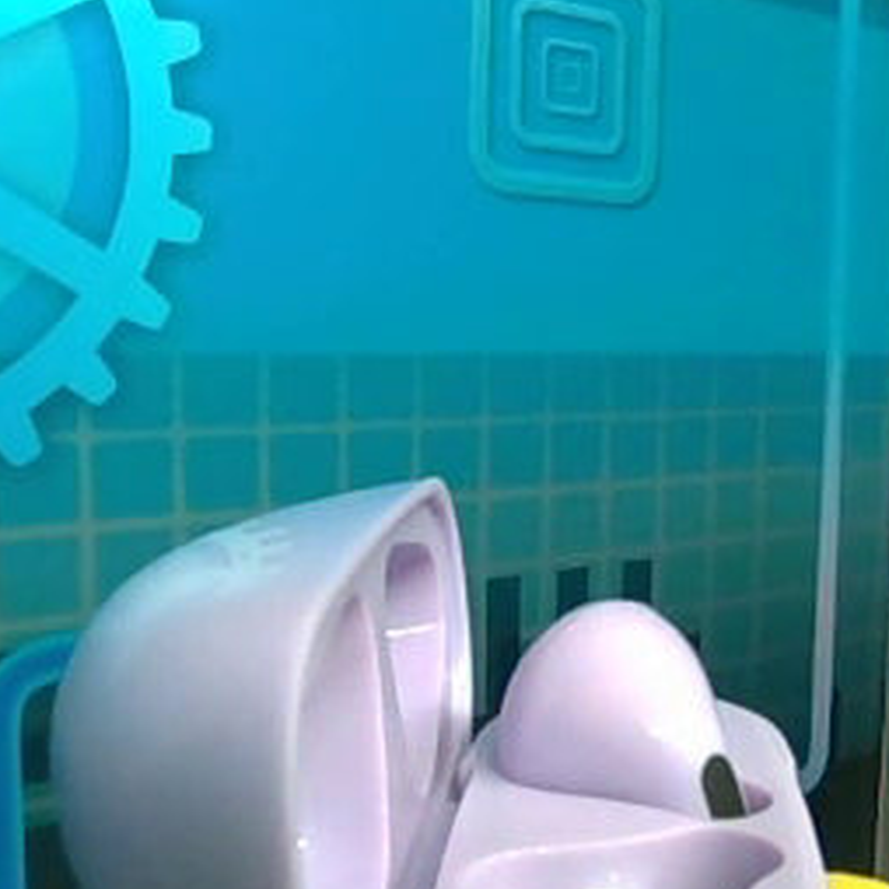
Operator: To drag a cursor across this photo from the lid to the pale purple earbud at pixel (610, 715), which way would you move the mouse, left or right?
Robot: right
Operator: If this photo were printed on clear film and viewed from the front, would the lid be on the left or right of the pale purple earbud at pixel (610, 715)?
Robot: left
